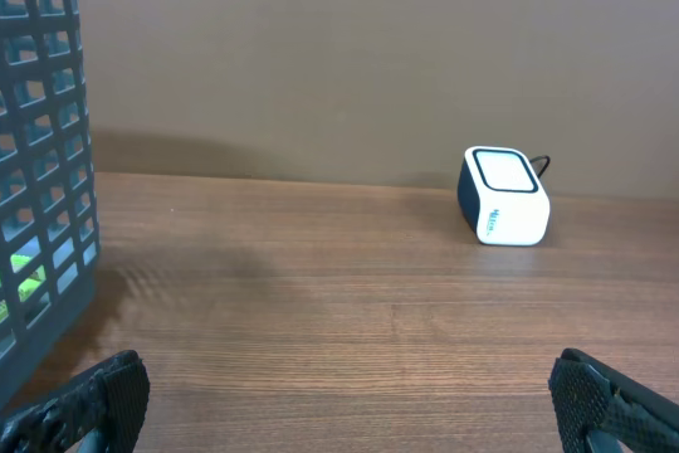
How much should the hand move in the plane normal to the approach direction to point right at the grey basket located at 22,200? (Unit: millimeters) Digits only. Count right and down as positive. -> -202, 22
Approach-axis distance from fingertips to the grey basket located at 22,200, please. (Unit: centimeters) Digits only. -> 15.9
